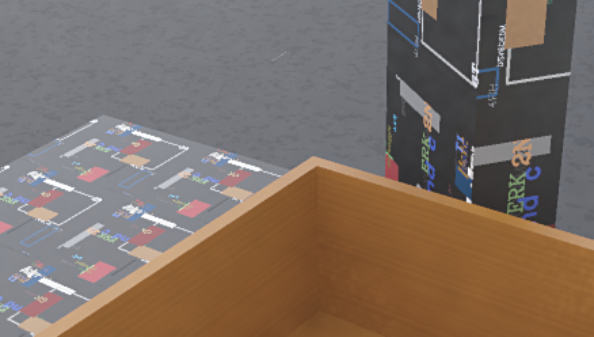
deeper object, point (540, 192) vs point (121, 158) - point (121, 158)
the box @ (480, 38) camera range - 0.40 metres
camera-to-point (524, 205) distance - 0.44 metres
